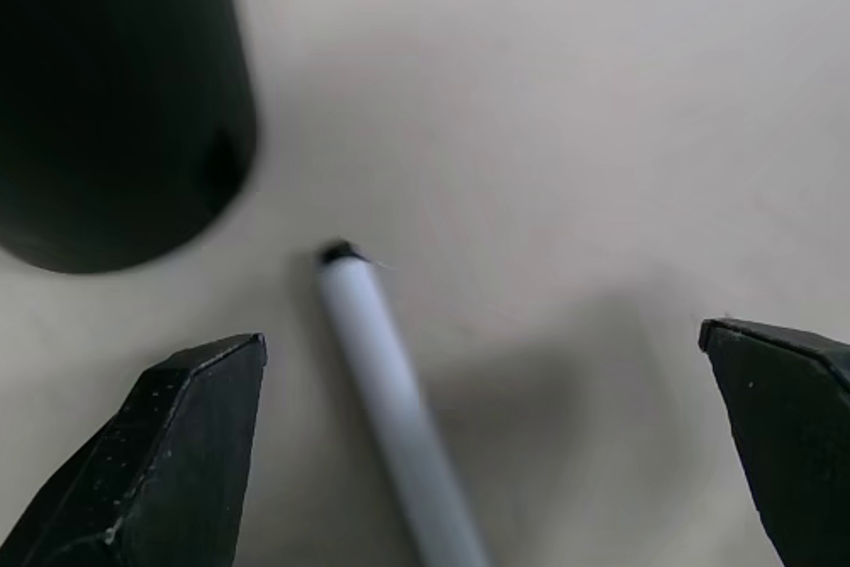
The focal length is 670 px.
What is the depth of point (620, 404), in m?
0.122
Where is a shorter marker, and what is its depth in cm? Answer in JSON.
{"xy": [408, 452], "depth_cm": 11.6}
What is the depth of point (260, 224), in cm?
13.5
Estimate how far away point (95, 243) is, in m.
0.121
